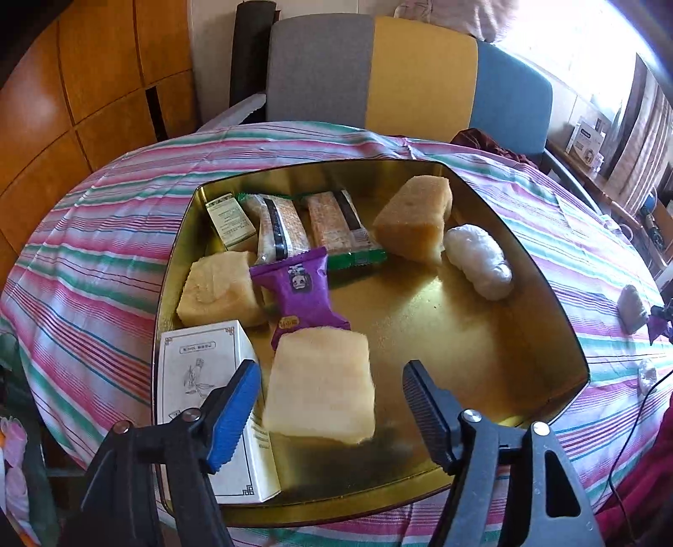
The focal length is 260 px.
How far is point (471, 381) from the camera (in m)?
0.17
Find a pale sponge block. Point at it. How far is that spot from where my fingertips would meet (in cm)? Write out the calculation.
Where the fingertips would meet: at (330, 362), depth ~ 13.1 cm
Pale sponge block: at (321, 386), depth ~ 12.5 cm
Forward = object depth - fingertip depth = 12.5 - 13.1 = -0.6 cm
Right of the fingertips ~ -0.5 cm
Down from the fingertips ~ 1.1 cm
Distance = sqrt(forward**2 + right**2 + down**2) = sqrt((-0.6)**2 + (-0.5)**2 + 1.1**2) = 1.3 cm
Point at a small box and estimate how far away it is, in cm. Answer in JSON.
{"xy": [200, 359], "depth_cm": 12.1}
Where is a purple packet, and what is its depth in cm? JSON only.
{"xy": [298, 280], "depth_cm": 17.2}
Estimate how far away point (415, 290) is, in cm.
21.4
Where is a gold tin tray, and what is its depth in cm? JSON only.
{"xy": [510, 357], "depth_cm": 17.5}
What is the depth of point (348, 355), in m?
0.13
